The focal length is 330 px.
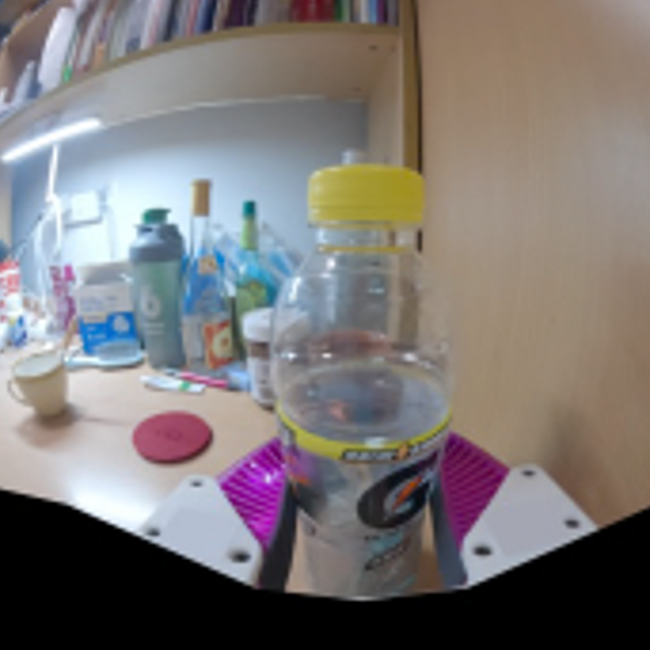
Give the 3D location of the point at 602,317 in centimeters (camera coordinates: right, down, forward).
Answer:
(12.7, -0.1, 11.3)

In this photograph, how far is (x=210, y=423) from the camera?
0.361 m

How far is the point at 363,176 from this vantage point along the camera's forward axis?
79mm

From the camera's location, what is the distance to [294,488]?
0.347ft

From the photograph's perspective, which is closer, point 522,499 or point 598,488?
point 522,499

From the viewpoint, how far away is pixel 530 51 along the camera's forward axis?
0.387 feet

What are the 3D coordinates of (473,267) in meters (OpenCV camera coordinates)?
(0.120, -0.045, 0.248)

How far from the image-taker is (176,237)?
457 mm

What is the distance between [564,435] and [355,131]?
73.3 centimetres

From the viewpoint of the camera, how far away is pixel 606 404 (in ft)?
0.355

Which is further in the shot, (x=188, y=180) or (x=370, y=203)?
(x=188, y=180)

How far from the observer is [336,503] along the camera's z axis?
9.5 cm

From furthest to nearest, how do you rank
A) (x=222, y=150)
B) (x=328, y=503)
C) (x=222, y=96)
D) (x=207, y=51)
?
(x=222, y=150) > (x=222, y=96) > (x=207, y=51) > (x=328, y=503)

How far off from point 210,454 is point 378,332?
0.293 meters

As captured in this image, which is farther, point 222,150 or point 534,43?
point 222,150

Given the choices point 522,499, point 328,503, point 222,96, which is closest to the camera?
point 522,499

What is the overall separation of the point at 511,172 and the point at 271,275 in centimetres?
39.9

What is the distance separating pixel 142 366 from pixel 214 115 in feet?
1.878

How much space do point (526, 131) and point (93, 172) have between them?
0.941 meters

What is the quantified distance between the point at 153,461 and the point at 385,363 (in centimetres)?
30.7

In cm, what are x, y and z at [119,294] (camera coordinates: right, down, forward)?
(-37.5, -4.6, 51.5)

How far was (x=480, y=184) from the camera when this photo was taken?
0.220 meters

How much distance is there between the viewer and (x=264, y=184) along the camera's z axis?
27.47 inches
